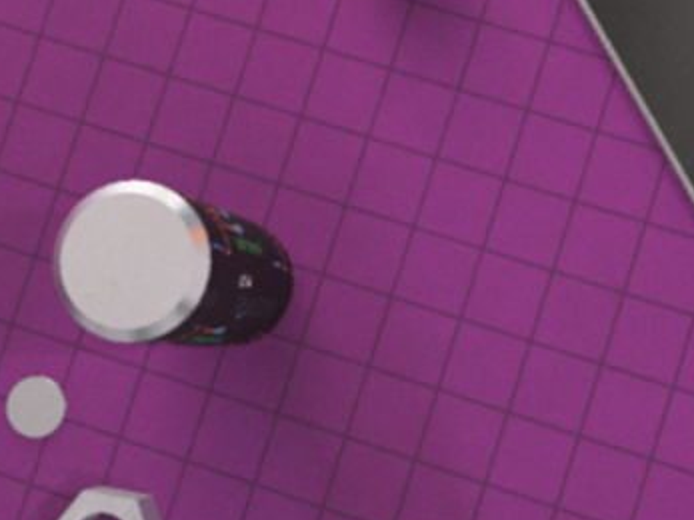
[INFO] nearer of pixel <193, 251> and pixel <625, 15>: Pixel <193, 251>
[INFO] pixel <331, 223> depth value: 61.3 cm
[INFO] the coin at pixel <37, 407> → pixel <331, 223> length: 14.5 cm
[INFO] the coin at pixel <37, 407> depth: 62.9 cm
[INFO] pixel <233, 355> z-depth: 61.7 cm
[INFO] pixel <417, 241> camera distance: 60.6 cm
